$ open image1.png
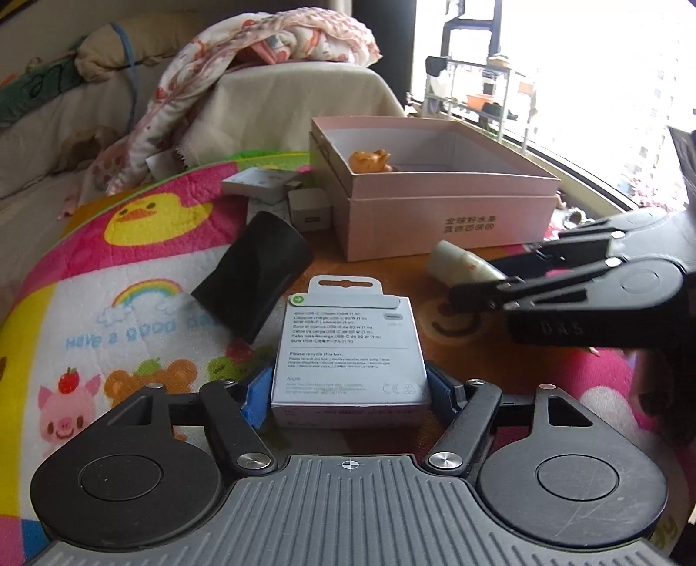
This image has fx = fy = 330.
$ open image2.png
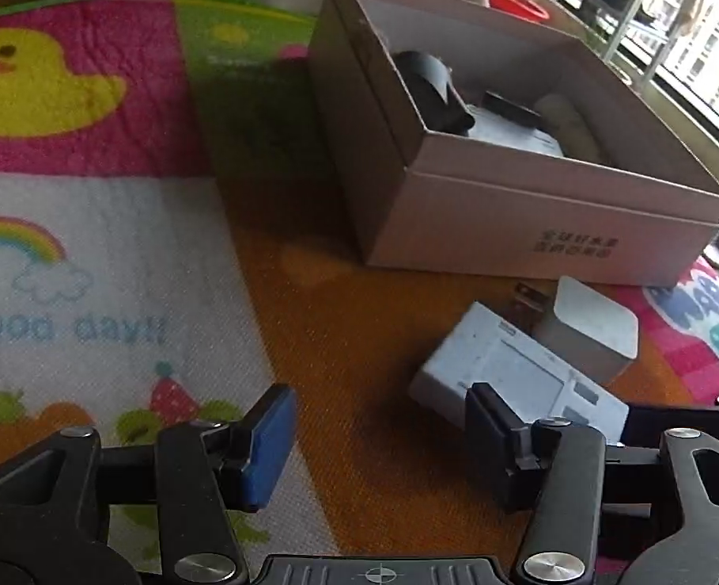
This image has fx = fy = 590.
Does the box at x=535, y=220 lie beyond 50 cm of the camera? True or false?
False

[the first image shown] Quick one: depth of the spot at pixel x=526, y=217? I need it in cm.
24.9 cm.

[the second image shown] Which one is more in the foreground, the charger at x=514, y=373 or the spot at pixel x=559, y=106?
the charger at x=514, y=373

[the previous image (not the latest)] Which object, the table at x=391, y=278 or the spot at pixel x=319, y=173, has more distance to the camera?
I think the spot at pixel x=319, y=173.

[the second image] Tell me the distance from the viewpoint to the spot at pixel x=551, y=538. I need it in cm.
I'd estimate 6.8 cm.

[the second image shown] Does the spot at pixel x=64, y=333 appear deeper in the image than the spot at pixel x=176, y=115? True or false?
False

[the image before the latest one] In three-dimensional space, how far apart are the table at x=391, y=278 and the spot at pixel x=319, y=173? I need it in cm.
Just about 15.0 cm.

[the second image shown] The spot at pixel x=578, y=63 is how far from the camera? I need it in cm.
Its depth is about 39.2 cm.

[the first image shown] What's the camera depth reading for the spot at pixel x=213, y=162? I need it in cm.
I'd say 40.5 cm.

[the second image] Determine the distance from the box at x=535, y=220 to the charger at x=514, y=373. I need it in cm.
I'd say 7.7 cm.

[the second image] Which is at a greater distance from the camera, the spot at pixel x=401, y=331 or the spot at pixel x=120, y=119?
The spot at pixel x=120, y=119 is further away.

